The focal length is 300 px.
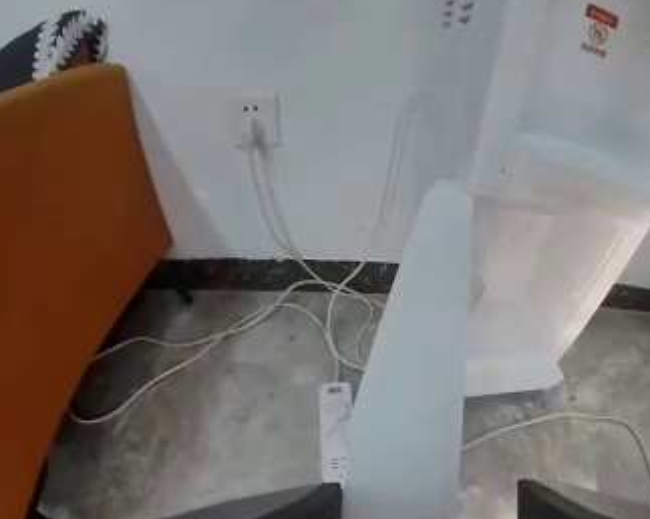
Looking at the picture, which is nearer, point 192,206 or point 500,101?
point 500,101

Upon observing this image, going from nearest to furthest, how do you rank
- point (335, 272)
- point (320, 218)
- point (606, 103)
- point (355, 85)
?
point (606, 103)
point (355, 85)
point (320, 218)
point (335, 272)

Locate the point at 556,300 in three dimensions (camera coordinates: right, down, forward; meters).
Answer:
(0.385, 0.053, 0.410)

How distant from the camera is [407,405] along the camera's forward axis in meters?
0.091

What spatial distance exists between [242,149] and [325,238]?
23.6cm

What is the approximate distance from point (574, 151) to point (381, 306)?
21.28 inches

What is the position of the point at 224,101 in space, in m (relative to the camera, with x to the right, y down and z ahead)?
(-0.183, -0.275, 0.545)

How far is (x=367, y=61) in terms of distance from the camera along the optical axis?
46.5 cm

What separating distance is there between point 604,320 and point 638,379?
0.206 meters

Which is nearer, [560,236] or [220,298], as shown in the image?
[560,236]

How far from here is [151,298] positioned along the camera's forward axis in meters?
0.830

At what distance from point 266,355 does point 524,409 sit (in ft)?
1.755

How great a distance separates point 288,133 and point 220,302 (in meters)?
0.434

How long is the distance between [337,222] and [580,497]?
62.0 cm

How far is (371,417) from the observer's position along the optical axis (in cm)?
9.2

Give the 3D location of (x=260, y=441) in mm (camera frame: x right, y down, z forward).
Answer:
(-127, 298, 472)

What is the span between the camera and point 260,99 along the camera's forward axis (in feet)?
1.752

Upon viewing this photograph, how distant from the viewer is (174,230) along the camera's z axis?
2.380ft

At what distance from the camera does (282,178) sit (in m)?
0.613

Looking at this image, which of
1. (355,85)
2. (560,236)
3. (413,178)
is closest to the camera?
(560,236)

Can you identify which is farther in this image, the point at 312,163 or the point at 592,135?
the point at 312,163

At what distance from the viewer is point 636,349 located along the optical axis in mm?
491

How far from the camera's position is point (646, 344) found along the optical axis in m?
0.495
